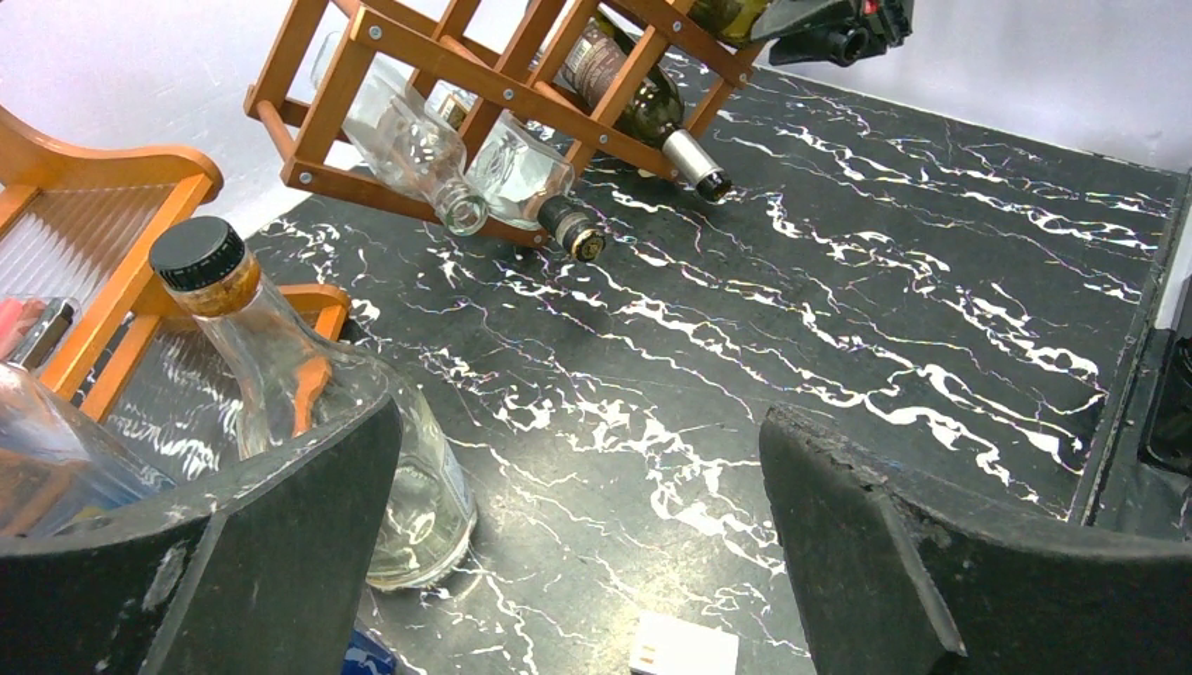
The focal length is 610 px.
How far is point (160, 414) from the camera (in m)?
0.475
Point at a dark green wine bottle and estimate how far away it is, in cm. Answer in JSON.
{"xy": [651, 116], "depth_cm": 55.1}
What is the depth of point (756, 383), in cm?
44.8
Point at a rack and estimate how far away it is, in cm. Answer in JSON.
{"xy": [515, 87], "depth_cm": 43.8}
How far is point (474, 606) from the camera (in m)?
0.366
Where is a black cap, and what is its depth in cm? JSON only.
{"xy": [196, 253], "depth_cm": 20.0}
